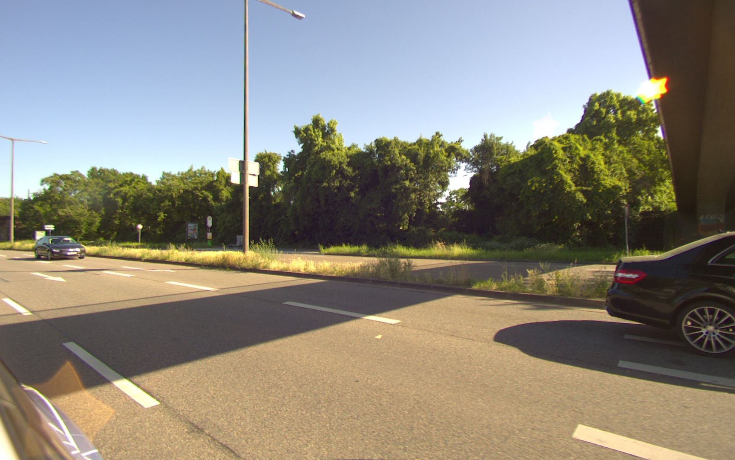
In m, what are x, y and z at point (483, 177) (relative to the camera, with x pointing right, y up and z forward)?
(10.93, 4.47, 34.28)

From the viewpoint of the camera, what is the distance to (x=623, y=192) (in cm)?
2500

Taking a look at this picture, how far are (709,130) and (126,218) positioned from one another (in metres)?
77.4

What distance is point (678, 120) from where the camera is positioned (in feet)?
49.9

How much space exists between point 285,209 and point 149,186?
28213mm

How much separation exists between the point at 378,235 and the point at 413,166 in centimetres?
724

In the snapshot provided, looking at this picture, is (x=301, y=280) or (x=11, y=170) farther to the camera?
(x=11, y=170)

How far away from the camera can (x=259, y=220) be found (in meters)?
46.4

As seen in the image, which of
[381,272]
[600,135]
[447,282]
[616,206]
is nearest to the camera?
[447,282]

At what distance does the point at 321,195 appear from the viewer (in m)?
36.8

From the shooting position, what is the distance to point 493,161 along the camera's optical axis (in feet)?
110

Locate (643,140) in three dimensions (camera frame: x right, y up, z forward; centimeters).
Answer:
(2938, 889, 3986)

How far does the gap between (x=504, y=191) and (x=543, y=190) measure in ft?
12.8

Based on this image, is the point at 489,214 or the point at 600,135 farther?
the point at 600,135

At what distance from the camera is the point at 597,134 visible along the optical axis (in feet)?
132

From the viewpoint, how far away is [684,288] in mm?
4831

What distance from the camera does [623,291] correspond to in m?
5.00

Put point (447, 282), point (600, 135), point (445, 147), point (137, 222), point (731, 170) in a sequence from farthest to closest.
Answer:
point (137, 222) → point (600, 135) → point (445, 147) → point (731, 170) → point (447, 282)

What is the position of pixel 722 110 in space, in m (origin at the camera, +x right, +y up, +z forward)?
(12.04, 3.84, 12.76)

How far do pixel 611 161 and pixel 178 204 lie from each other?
53.8 meters

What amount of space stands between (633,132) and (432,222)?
24105 millimetres

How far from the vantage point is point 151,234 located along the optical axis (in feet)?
214

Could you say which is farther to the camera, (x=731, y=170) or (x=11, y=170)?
(x=11, y=170)
